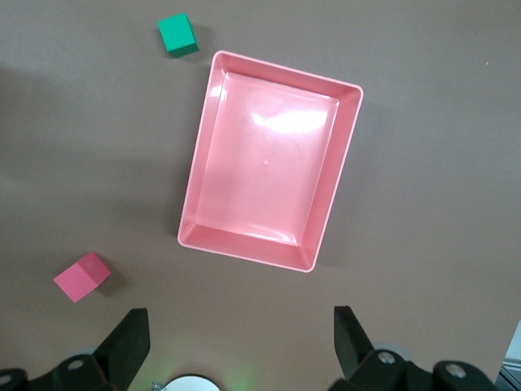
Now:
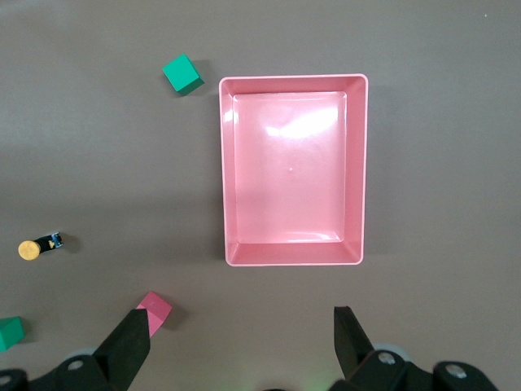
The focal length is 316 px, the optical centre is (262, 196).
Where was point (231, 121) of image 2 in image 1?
[217, 98]
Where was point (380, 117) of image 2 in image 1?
[365, 134]
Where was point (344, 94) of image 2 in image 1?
[337, 101]
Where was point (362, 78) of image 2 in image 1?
[358, 91]
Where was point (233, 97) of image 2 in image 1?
[225, 73]
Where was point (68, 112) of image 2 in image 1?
[42, 38]
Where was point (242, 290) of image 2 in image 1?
[188, 271]
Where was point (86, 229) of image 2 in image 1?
[35, 170]
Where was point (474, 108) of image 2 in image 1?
[453, 149]
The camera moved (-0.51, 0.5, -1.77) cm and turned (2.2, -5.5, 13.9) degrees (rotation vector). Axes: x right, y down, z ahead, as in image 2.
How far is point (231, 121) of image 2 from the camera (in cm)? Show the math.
Same point in image 1: (217, 98)
Lens distortion: small
With the camera's turn undone = (217, 98) rotated by (-2.2, 5.5, -13.9) degrees = (227, 122)
Parallax in x = 227 − 231 = -4 px, too small to triangulate
Depth ≈ 59.8 cm
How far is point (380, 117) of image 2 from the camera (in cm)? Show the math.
Same point in image 1: (365, 134)
Lens distortion: small
With the camera's turn undone = (365, 134) rotated by (-2.2, 5.5, -13.9) degrees = (381, 117)
Parallax in x = 381 − 380 = 1 px, too small to triangulate
Depth ≈ 60.4 cm
